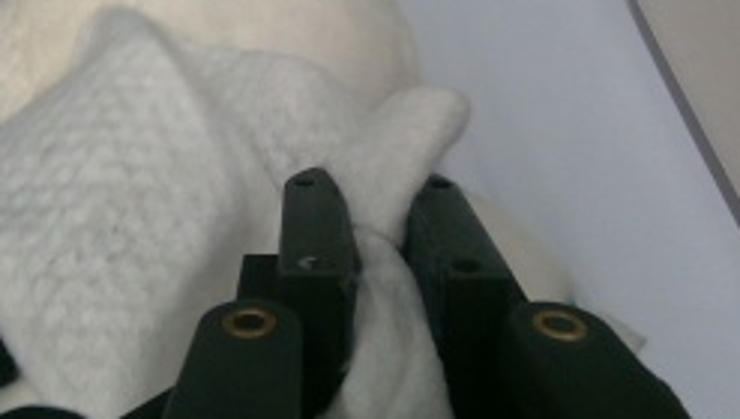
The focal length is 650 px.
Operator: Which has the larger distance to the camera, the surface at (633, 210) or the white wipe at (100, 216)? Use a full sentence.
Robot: Checking the surface at (633, 210) against the white wipe at (100, 216), the farther from the camera turns out to be the surface at (633, 210).
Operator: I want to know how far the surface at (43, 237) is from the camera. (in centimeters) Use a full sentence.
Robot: From where the picture was taken, the surface at (43, 237) is about 10.3 cm away.
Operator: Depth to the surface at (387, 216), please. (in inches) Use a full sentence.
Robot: The surface at (387, 216) sits 4.1 in from the camera.
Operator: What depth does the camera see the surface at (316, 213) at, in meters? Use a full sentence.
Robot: Seen from the camera, the surface at (316, 213) lies at a depth of 0.092 m.
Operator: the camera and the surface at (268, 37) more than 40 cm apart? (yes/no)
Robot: no
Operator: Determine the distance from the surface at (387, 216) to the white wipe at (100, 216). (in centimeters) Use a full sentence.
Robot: From the surface at (387, 216) to the white wipe at (100, 216) it is 4.8 cm.
